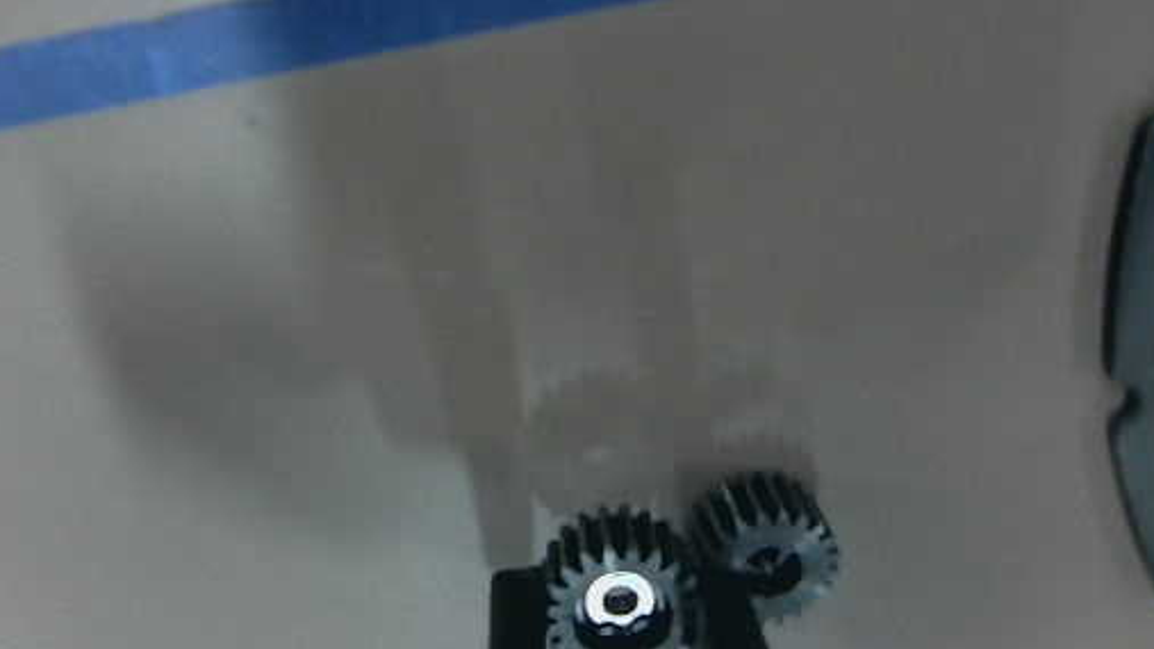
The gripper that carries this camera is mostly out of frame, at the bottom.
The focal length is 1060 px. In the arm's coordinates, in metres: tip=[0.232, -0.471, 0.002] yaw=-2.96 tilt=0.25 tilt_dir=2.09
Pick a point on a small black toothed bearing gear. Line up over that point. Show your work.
Small black toothed bearing gear: at (615, 565)
Going straight down, the gripper lands at: (616, 635)
Error right in the picture ≈ 0.000 m
Error up in the picture ≈ 0.015 m
Picture right, in the arm's axes = (cos(yaw), sin(yaw)) = (cos(-2.96), sin(-2.96)) = (-0.984, -0.181)
Picture up, in the arm's axes = (-sin(yaw), cos(yaw)) = (0.181, -0.984)
Move = error right × picture right + error up × picture up = 0.000 × (-0.984, -0.181) + 0.015 × (0.181, -0.984) = (0.003, -0.015) m
Target = tip + move = (0.232, -0.471) + (0.003, -0.015) = (0.235, -0.486) m
Length of the move = √(0.003² + (-0.015)²) = 0.015 m
Lined up before the move (within 0.02 m)? 0.015 < 0.02, so yes
